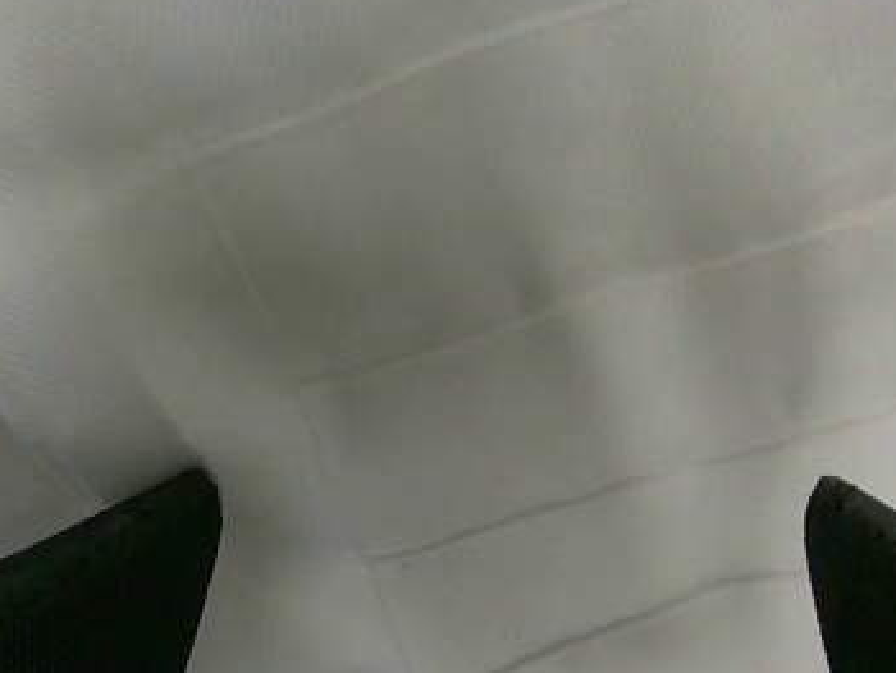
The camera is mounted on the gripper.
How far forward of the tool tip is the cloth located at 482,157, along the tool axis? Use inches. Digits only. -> 1.4
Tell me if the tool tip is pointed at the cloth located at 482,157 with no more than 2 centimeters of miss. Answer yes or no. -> No
